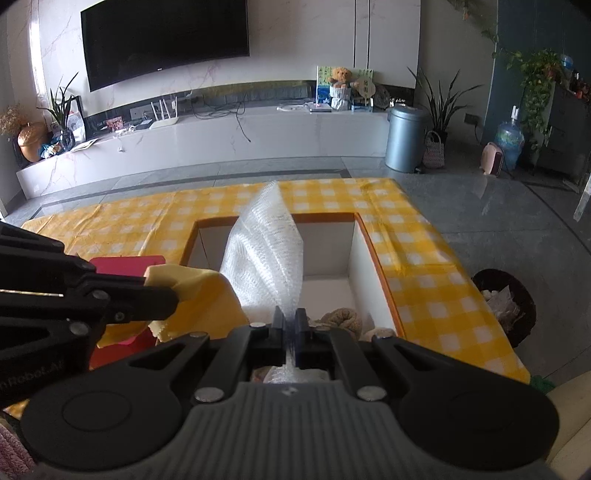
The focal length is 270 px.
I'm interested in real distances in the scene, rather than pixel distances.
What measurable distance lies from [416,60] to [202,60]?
1.476 metres

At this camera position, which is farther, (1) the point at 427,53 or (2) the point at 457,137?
(2) the point at 457,137

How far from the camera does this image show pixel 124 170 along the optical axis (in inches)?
66.58

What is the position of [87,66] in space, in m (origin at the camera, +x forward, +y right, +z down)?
(1.235, -1.460, -1.309)

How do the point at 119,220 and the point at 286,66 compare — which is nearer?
the point at 119,220

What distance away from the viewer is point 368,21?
1.332 metres

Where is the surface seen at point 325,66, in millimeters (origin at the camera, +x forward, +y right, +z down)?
(1560, 228, -1226)

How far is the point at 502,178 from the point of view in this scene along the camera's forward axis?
161.7 centimetres

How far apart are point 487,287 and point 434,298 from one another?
43.6 cm

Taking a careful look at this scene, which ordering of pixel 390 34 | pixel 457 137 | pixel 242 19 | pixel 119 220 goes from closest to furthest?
pixel 119 220 → pixel 242 19 → pixel 390 34 → pixel 457 137

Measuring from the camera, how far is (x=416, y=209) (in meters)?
0.558

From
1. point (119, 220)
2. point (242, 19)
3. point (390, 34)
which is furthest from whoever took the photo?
point (390, 34)

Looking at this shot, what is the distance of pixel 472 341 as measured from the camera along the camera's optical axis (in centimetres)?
31.4

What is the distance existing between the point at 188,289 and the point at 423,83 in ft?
7.147

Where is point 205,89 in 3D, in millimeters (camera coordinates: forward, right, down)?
(1630, -598, -1107)

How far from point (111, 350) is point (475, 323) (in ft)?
1.513

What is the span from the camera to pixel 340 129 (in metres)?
1.644

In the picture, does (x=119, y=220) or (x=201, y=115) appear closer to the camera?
(x=119, y=220)

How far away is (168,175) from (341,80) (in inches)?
51.00

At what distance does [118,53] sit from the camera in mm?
1247

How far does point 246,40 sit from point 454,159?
1720 millimetres

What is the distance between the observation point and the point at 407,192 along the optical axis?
142.2cm

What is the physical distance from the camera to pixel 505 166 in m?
1.689
